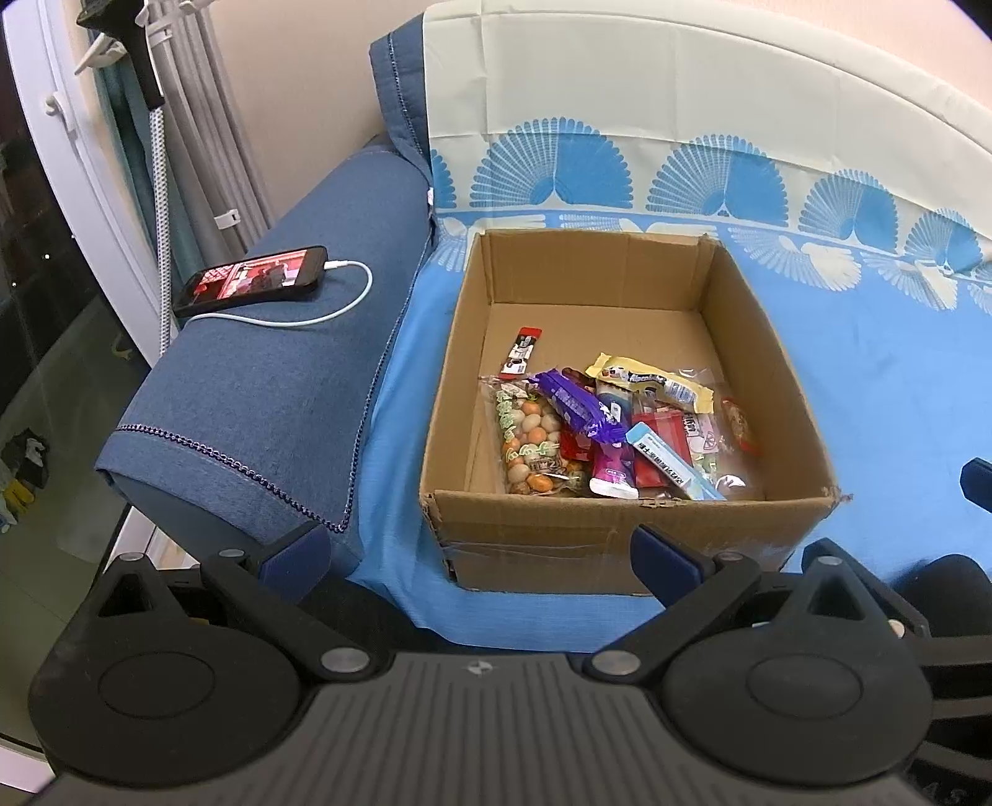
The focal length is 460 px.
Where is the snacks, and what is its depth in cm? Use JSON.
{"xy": [614, 434], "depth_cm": 34.3}
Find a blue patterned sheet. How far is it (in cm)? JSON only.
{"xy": [868, 385], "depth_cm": 44.4}
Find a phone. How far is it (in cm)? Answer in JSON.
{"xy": [250, 280], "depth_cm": 39.5}
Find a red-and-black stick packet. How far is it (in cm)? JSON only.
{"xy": [521, 353], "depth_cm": 47.6}
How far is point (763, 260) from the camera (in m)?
0.625
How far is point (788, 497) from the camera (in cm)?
30.0
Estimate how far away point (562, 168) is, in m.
0.676
